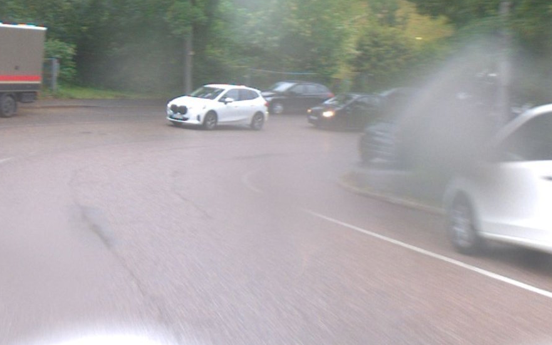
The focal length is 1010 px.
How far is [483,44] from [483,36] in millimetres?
627

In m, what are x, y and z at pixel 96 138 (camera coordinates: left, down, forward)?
(5.00, -0.91, 27.94)

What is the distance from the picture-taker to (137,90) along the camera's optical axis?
48.1 metres

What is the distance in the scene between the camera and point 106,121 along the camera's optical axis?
1355 inches

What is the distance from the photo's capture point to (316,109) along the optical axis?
42.6 meters

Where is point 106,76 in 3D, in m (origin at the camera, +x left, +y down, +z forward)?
(8.61, -4.61, 50.78)

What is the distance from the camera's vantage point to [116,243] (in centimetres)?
1020

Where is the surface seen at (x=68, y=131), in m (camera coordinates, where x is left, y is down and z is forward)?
(6.15, -1.14, 29.73)

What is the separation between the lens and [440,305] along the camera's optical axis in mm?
7402

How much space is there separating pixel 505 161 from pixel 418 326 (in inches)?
125

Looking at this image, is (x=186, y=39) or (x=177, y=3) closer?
(x=177, y=3)

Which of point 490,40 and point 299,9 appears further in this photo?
point 299,9

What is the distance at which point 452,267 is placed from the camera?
9100 mm

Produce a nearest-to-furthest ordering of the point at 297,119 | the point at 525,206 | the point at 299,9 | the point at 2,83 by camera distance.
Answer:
the point at 525,206 < the point at 2,83 < the point at 297,119 < the point at 299,9

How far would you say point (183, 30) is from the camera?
43.4 meters

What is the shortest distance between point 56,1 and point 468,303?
145ft

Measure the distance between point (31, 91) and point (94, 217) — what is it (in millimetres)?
24507

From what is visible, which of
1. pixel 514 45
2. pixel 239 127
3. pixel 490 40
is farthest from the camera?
pixel 239 127

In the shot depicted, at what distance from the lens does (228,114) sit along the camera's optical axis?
3762 cm

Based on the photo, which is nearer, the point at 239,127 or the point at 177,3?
the point at 239,127

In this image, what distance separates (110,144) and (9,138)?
2606 mm

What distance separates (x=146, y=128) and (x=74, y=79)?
18.7 m

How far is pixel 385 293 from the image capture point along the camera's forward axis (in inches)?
307
